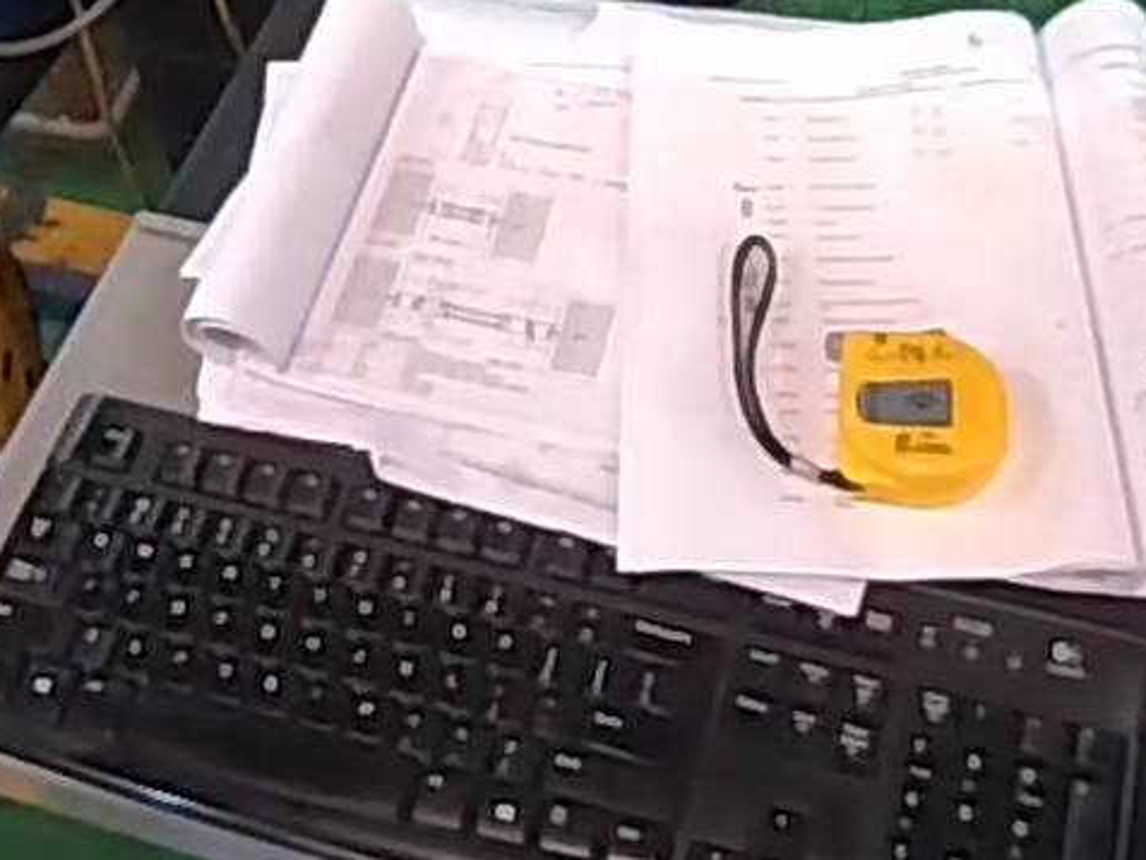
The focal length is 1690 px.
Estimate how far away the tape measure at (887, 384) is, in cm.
68.6
